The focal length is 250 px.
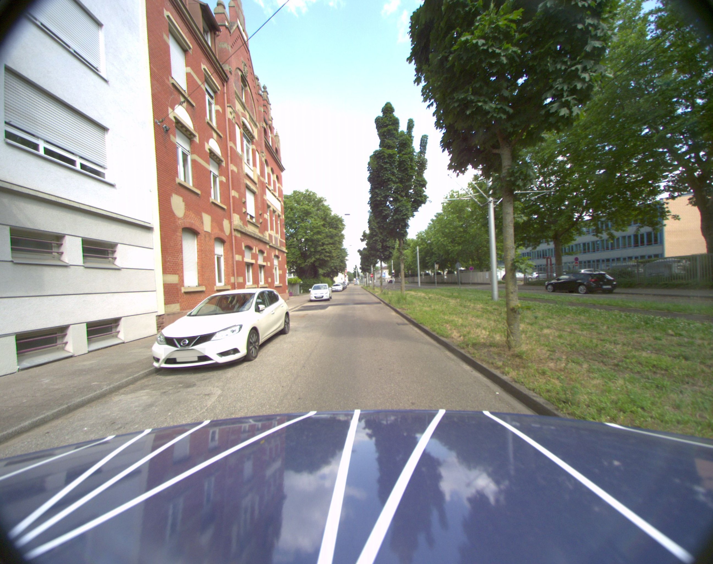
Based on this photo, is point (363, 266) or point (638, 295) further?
point (363, 266)

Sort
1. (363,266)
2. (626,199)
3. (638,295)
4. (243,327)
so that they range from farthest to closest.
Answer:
(363,266)
(626,199)
(638,295)
(243,327)

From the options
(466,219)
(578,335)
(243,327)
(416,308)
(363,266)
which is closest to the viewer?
(243,327)

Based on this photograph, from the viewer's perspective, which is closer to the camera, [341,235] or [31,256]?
[31,256]

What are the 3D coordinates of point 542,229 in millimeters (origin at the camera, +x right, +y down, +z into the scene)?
(18313, -5434, 24785)

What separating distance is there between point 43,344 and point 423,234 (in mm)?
53172

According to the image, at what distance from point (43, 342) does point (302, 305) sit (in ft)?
45.1

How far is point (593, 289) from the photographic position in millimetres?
15941

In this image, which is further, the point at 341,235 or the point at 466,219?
the point at 341,235

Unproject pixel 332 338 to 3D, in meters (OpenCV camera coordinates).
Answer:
(-0.77, 1.60, 7.50)

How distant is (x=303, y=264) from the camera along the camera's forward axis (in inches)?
1582

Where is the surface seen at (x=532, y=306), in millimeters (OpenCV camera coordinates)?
(7585, 932, 10905)

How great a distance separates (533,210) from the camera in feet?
75.4

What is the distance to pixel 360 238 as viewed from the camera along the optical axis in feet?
114

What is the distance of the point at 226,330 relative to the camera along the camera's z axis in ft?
15.9

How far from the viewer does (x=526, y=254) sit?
59927mm

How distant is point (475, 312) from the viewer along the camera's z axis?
10579 mm

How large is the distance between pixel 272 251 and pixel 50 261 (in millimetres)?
14729

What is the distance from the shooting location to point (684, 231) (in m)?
33.3

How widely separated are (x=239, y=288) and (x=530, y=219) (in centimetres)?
2744

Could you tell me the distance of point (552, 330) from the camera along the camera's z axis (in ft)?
21.7

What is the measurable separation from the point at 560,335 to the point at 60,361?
11.6m

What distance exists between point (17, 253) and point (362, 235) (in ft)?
100
